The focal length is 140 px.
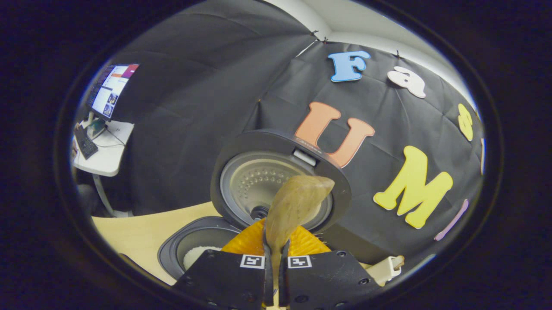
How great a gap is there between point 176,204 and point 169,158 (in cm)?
39.1

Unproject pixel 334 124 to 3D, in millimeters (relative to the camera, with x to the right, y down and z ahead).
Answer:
(274, -218, 559)

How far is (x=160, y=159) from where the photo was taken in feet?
1.970

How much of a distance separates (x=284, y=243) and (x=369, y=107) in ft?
2.259

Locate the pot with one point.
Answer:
(193, 255)

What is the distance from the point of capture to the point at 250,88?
62.7 cm

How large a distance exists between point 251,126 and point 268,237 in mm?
739

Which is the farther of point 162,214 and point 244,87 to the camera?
point 244,87

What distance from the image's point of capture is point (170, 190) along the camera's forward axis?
72.3cm

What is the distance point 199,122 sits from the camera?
2.053 feet

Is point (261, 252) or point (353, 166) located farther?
point (353, 166)

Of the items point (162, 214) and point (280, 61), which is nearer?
point (162, 214)

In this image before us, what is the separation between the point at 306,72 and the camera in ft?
2.072

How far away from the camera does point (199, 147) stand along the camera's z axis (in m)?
0.696

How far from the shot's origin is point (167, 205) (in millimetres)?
739

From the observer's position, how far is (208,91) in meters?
0.549

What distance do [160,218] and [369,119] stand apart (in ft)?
2.860

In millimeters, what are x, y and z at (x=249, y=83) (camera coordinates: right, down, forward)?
(-122, -496, 604)
